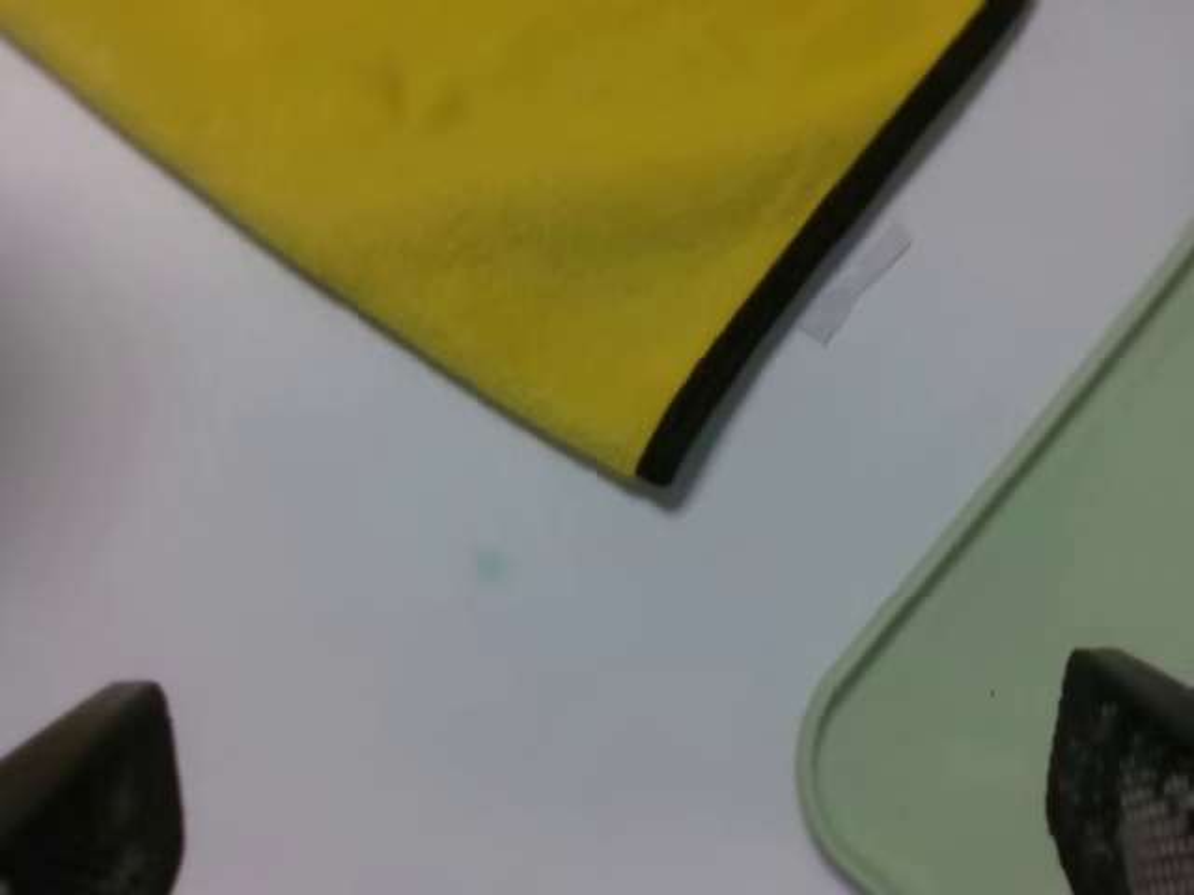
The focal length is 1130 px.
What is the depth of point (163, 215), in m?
0.292
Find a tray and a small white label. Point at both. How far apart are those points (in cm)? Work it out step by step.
Tray: at (1006, 729), depth ≈ 31.3 cm
Small white label: at (853, 284), depth ≈ 31.5 cm
Offset across the image ≈ 12.9 cm
Depth offset = 31.5 − 31.3 = 0.2 cm
Straight-line distance = √(offset across the image² + depth offset²) = √(12.9² + 0.2²) = 12.9 cm
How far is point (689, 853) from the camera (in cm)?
30.2
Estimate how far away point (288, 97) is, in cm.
28.0
